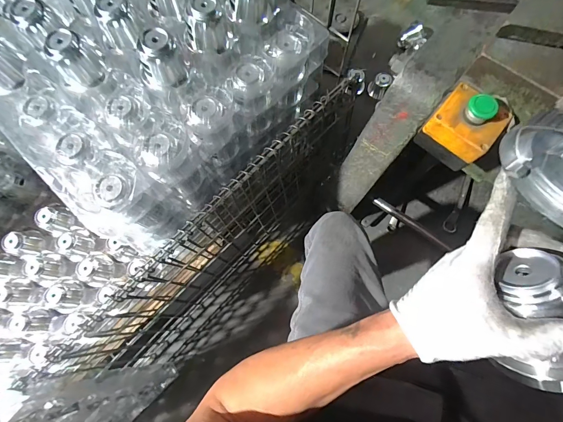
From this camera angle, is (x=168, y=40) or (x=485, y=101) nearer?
(x=485, y=101)

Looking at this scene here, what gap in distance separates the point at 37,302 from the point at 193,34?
86.3 cm

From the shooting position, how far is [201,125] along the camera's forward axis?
0.559 metres

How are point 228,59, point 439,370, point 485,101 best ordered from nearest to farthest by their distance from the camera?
point 485,101, point 439,370, point 228,59

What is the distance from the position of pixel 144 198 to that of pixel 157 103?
0.176m

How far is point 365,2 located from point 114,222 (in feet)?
4.519

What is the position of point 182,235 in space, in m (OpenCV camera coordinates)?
(-0.194, 0.048, 0.613)

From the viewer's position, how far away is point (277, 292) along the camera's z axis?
104.6 cm

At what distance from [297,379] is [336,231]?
0.331 metres

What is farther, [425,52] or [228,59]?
[228,59]

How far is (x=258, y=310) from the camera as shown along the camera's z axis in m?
1.033

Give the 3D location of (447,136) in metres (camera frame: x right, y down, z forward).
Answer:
(0.213, -0.096, 0.400)

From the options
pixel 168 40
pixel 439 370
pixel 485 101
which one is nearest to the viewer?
pixel 485 101

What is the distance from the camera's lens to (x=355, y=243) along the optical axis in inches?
22.96

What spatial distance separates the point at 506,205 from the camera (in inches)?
9.09

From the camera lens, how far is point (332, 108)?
798 millimetres

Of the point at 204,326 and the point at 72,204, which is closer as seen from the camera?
the point at 72,204

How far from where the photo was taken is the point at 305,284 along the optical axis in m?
0.572

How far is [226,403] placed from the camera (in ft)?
1.040

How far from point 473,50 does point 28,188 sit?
1162mm

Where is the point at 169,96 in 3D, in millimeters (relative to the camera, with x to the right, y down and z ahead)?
(-197, -201, 548)

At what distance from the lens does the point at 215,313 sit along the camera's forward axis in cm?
103.5

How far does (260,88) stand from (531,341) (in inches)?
21.34
